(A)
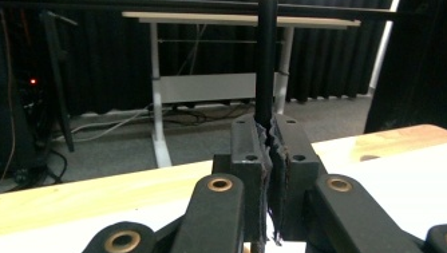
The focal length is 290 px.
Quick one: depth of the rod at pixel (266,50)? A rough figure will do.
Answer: 0.1 m
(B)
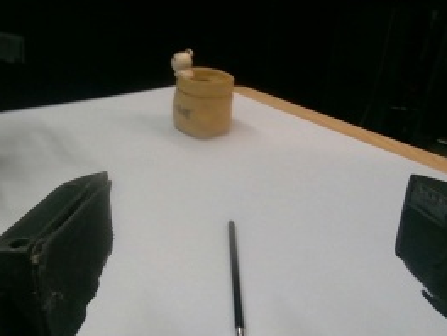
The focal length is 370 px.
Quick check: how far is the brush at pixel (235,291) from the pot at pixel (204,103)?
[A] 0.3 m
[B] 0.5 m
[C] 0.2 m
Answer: A
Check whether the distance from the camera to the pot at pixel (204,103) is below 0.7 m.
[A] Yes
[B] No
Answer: A
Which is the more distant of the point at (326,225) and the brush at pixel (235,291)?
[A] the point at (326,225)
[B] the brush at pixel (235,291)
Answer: A
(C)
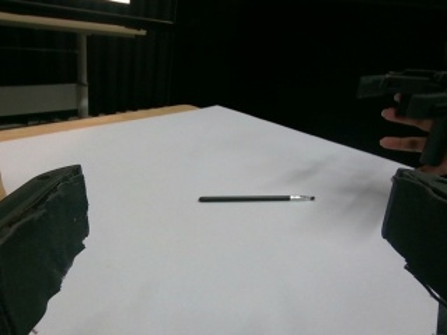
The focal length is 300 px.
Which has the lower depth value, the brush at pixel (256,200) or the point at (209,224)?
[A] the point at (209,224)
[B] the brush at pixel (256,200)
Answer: A
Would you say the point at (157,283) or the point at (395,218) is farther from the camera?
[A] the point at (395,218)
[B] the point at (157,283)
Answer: B
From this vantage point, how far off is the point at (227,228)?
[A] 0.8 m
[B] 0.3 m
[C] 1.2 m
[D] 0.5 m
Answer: B
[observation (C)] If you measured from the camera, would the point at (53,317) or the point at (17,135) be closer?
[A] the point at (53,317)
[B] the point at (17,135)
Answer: A
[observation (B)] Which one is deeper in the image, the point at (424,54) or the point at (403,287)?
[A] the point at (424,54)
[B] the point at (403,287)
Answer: A
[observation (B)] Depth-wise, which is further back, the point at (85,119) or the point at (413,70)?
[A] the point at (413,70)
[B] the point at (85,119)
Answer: A
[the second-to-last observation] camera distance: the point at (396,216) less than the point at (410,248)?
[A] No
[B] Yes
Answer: A
